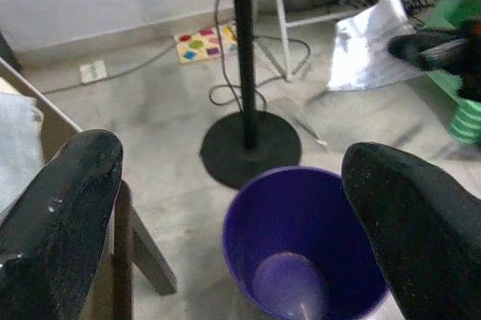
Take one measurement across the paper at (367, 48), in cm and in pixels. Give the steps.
Actual span ≈ 7.3 cm
Opposite edges: (359, 13), (377, 86)
Span in pixels = √((377 - 359)² + (86 - 13)²) = 75 px
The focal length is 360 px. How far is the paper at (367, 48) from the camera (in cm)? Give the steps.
Distance from the camera = focal length × actual span / span in pixels = 360 × 7.3 / 75 = 35.0 cm
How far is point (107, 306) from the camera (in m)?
0.316
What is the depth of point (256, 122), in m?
0.946
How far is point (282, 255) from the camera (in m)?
0.829
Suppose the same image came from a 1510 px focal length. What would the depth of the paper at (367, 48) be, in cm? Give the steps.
Distance from the camera = focal length × actual span / span in pixels = 1510 × 7.3 / 75 = 147.0 cm
